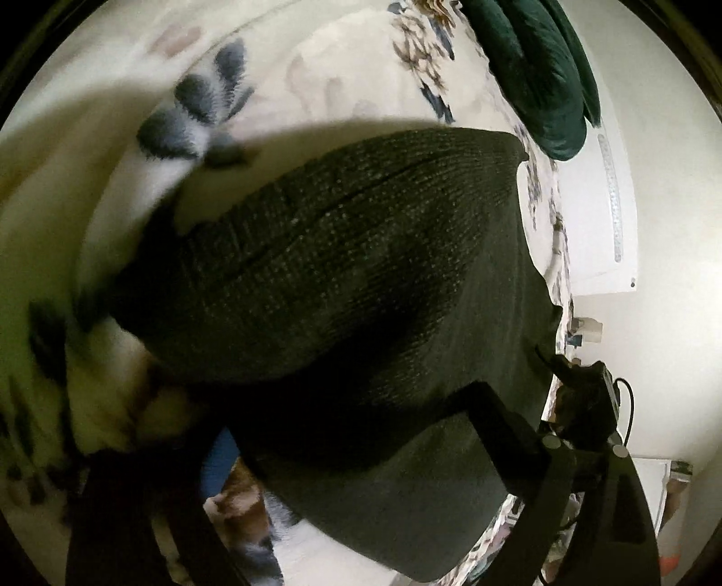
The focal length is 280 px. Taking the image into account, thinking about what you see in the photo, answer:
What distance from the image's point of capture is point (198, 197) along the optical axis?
63 mm

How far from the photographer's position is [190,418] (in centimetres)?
6.3

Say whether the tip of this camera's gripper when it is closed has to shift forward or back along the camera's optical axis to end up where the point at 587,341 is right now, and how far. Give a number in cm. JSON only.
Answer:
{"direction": "forward", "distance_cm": 127.3}

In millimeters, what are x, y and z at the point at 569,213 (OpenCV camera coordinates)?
(1049, -470, 1056)

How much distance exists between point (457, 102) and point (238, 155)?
202mm

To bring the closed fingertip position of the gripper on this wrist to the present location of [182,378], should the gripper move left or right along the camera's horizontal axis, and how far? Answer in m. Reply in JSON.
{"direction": "left", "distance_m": 0.050}

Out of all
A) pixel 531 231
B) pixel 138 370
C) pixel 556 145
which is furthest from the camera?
pixel 556 145

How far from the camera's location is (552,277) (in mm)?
441

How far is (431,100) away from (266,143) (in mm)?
137

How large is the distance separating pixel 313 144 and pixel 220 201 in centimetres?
4.3

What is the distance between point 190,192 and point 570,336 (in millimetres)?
1776

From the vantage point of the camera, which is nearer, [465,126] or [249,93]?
[249,93]

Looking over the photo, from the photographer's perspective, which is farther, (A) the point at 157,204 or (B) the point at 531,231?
(B) the point at 531,231

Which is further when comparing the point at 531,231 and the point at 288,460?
the point at 531,231

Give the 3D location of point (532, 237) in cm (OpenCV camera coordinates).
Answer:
(25.2, -10.1, 34.5)

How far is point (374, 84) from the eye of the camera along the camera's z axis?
10.9 cm

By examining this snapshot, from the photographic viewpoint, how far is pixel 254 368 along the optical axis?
7.0 cm

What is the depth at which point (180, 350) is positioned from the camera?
0.057 m

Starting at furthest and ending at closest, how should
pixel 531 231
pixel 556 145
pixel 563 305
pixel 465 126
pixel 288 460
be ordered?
pixel 563 305 > pixel 556 145 > pixel 531 231 > pixel 465 126 > pixel 288 460

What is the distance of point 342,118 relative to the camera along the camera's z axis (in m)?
0.097

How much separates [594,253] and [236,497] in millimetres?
1656

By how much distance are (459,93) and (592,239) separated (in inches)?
55.79

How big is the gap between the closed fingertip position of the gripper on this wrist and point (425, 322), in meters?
0.050

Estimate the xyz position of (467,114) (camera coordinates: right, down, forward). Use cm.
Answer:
(9.2, -16.9, 18.7)

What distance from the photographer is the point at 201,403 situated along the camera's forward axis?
0.066m

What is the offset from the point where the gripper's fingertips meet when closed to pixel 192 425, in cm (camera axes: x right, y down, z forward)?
(-4.9, 0.0, -6.7)

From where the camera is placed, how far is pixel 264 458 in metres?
0.077
